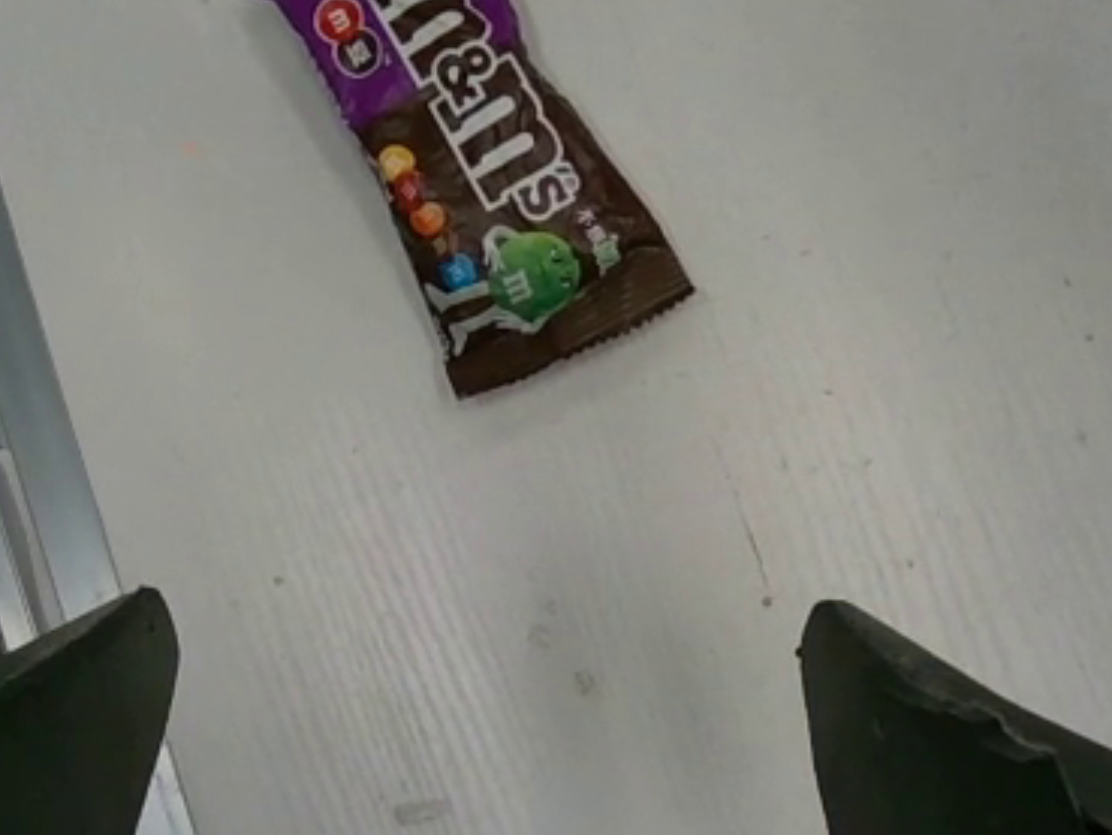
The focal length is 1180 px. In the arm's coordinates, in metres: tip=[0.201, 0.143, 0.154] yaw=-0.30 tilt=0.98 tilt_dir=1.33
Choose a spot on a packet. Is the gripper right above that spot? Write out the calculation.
Packet: at (537, 251)
Spot straight below the gripper: (563, 614)
Offset right in the image: about -0.004 m
Offset up in the image: about 0.085 m
Image right, in the arm's axes = (cos(yaw), sin(yaw)) = (cos(-0.30), sin(-0.30)) = (0.955, -0.296)
Image up, in the arm's axes = (-sin(yaw), cos(yaw)) = (0.296, 0.955)
Move = offset right * image right + offset up * image up = -0.004 * (0.955, -0.296) + 0.085 * (0.296, 0.955) = (0.021, 0.082) m
New position = tip + move = (0.201, 0.143) + (0.021, 0.082) = (0.222, 0.225) m
Length of the move = sqrt(0.021^2 + 0.082^2) = 0.085 m
Lined up (within 0.02 m)? 0.085 >= 0.02, so no
